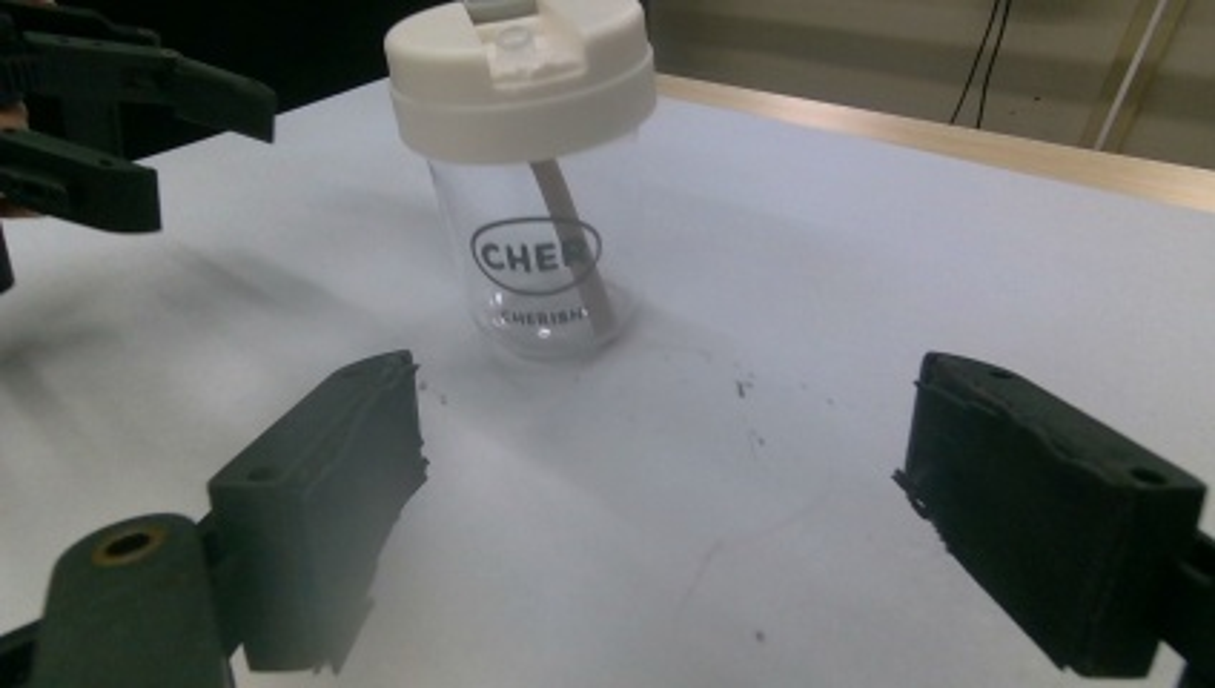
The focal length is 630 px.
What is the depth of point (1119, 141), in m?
1.18
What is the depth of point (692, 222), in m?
0.32
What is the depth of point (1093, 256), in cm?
26.9
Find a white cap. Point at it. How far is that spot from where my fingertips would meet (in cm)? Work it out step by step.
Where the fingertips would meet: at (655, 379), depth: about 11.2 cm
White cap: at (520, 90), depth: about 16.5 cm
Forward = object depth - fingertip depth = 16.5 - 11.2 = 5.3 cm
Right of the fingertips: about -3.2 cm
Down from the fingertips: about -7.4 cm
Total distance = sqrt(forward^2 + right^2 + down^2) = sqrt(5.3^2 + (-3.2)^2 + (-7.4)^2) = 9.6 cm
